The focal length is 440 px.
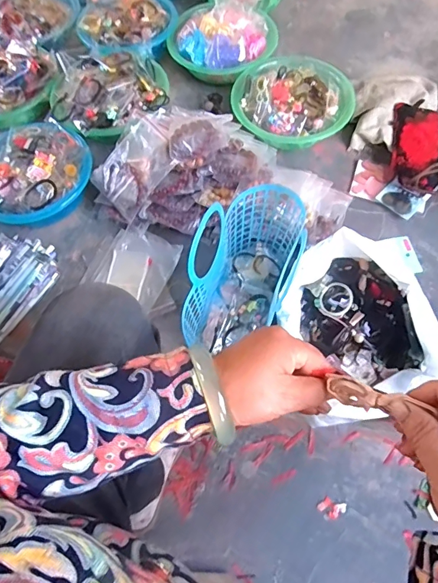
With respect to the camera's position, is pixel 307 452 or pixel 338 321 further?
pixel 307 452

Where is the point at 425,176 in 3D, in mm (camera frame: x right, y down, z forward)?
(381, -212, 811)

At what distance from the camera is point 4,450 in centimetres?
27.8

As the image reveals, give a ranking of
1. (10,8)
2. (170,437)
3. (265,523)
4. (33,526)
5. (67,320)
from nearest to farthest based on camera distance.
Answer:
1. (33,526)
2. (170,437)
3. (67,320)
4. (265,523)
5. (10,8)

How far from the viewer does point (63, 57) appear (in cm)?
94.1

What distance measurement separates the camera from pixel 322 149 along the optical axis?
910 mm

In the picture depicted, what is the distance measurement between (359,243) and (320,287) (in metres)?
0.088

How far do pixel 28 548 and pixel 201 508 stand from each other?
2.052ft

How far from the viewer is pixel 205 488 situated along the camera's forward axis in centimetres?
80.5

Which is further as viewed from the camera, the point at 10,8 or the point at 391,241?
the point at 10,8

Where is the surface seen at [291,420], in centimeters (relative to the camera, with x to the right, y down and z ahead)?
(14.0, 24.9, 84.4)

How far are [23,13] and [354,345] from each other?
1.056 meters

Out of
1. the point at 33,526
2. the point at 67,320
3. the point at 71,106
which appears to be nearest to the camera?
the point at 33,526

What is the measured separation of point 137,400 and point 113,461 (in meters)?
0.046

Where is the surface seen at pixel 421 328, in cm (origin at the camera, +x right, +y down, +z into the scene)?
(28.5, 5.2, 61.7)

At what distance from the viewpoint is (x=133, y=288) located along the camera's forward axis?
0.778 metres

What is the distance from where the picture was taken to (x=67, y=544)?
243 millimetres

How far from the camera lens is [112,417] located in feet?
0.938

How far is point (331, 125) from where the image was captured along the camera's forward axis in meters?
0.872

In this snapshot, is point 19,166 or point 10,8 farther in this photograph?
point 10,8

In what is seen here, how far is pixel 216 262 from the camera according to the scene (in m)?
0.660

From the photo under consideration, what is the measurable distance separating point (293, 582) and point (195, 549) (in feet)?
0.566

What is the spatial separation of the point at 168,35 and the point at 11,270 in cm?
62.4
